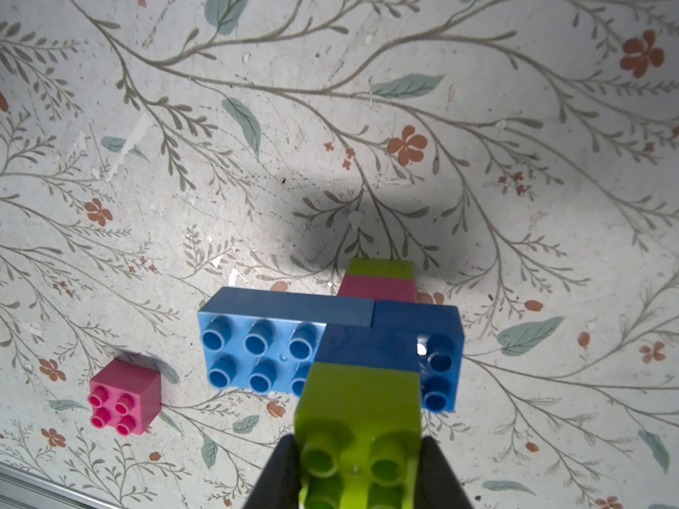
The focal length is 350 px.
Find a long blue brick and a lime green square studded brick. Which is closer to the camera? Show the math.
Long blue brick: at (261, 330), depth ≈ 12.3 cm
Lime green square studded brick: at (358, 416), depth ≈ 8.4 cm
Comparison: 8.4 < 12.3
Closer: lime green square studded brick
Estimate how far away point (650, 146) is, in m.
0.139
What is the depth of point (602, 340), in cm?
17.2
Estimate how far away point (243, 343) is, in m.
0.123
